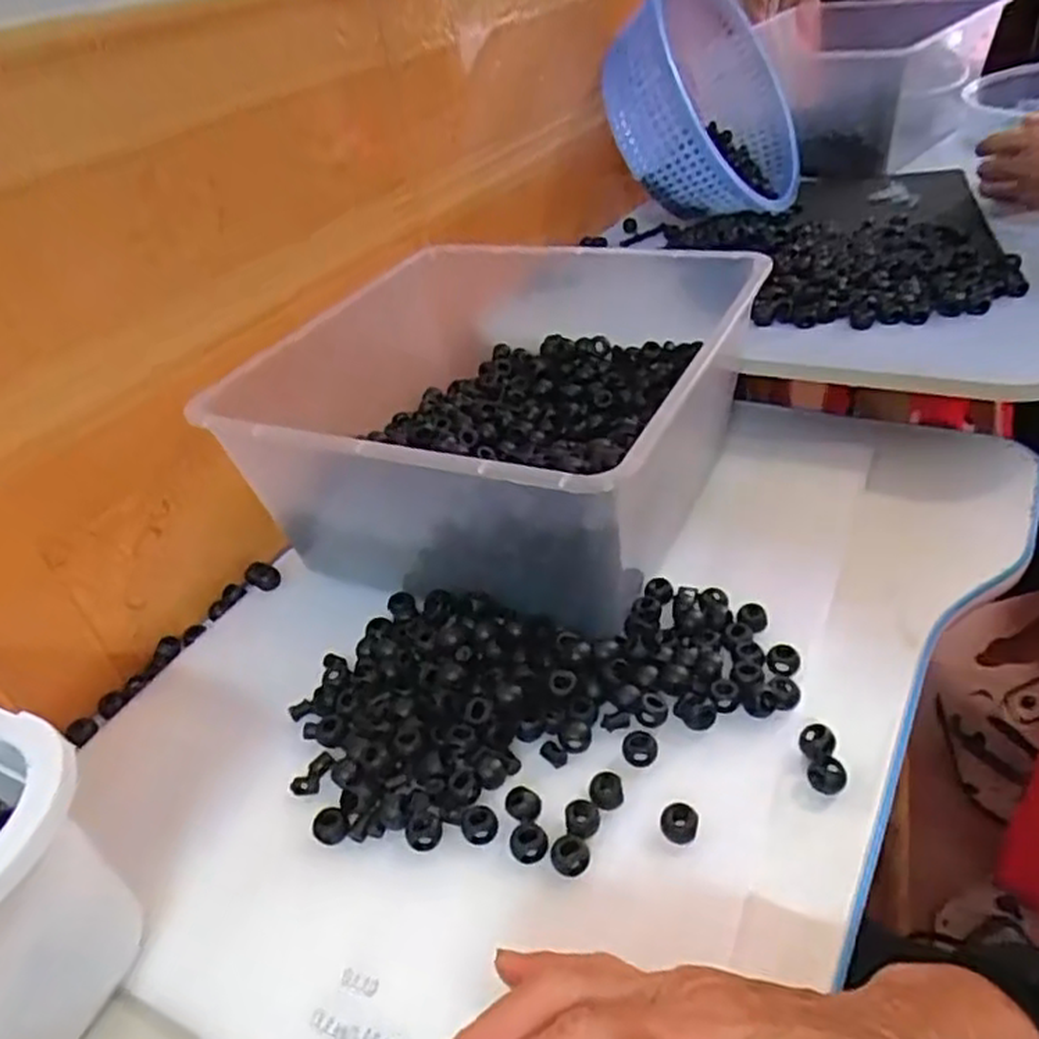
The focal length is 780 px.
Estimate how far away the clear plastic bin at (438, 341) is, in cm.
56.5
